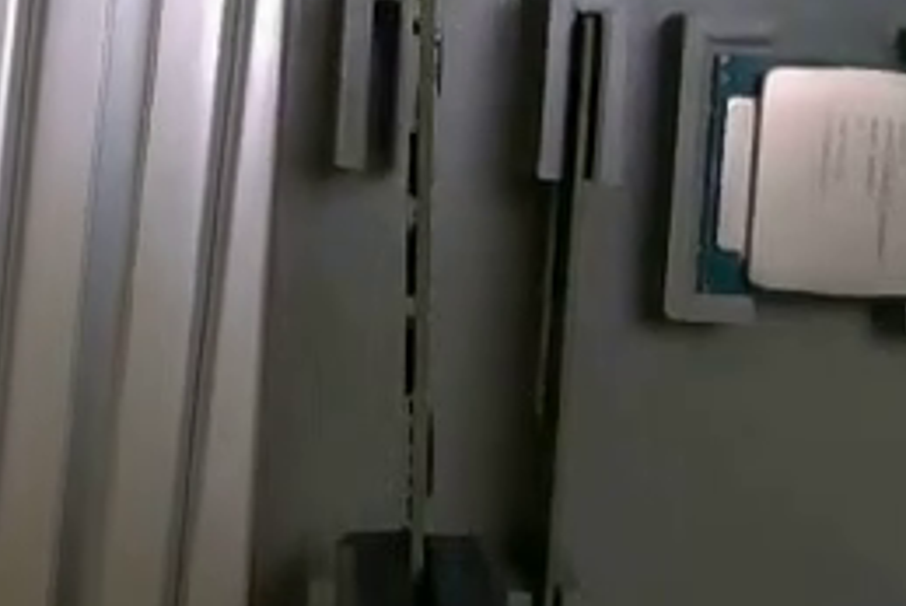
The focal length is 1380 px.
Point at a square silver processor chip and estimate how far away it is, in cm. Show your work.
Pixel: (848, 194)
Edges: (848, 296), (855, 72)
Span in the image = √((855 − 848)² + (296 − 72)²) = 224 px
True span ≈ 4.1 cm
Depth = focal length × true span / span in the image = 1380 × 4.1 / 224 = 25.3 cm
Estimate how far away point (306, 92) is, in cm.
26.5
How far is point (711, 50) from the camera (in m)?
0.256
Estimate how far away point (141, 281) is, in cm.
27.2
